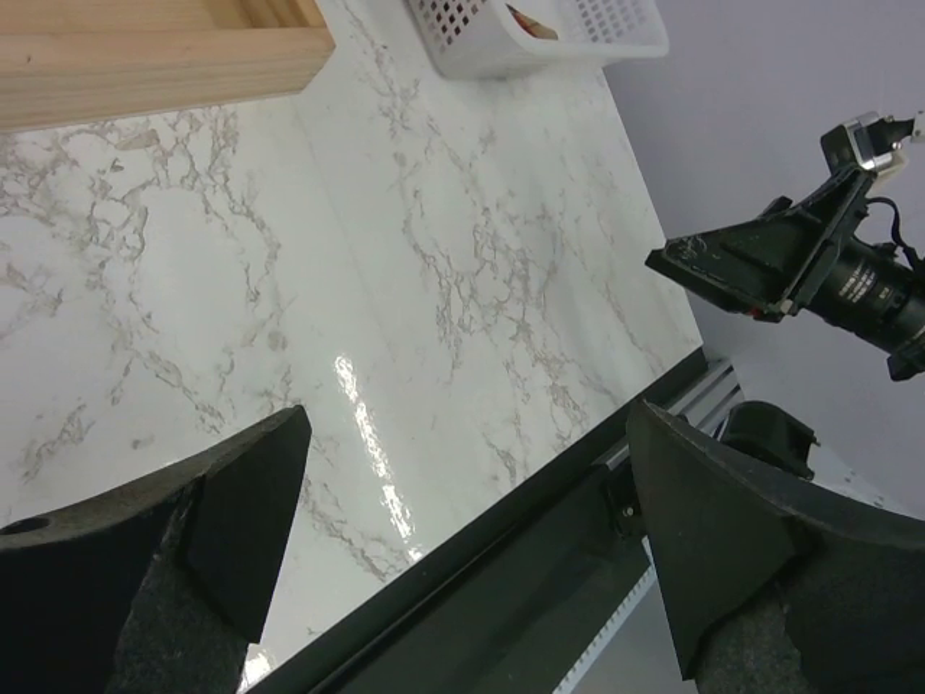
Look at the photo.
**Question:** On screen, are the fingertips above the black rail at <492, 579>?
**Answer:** Yep.

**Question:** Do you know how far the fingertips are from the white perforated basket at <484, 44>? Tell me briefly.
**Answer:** The fingertips are 0.394 m from the white perforated basket at <484, 44>.

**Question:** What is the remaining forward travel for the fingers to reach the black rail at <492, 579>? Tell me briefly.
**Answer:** Approx. 0.053 m.

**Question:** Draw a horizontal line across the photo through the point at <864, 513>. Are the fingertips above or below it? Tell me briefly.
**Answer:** The fingertips appear above the point at <864, 513> in the photo.

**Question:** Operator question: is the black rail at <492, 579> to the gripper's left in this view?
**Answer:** nope

